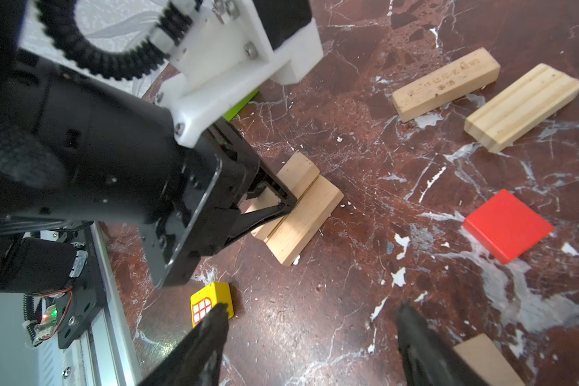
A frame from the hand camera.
In a mirror-image copy of this picture, where would the pale block at (474,71) be relative to the yellow cube at (214,294): right or left? -> left
If a sideways scanning beam hits the yellow cube at (214,294) after the red cube at (506,225), is it travelling toward the left or right? -> left
Would the pale block at (474,71) survive a crop that discards the left half of the image? -> yes
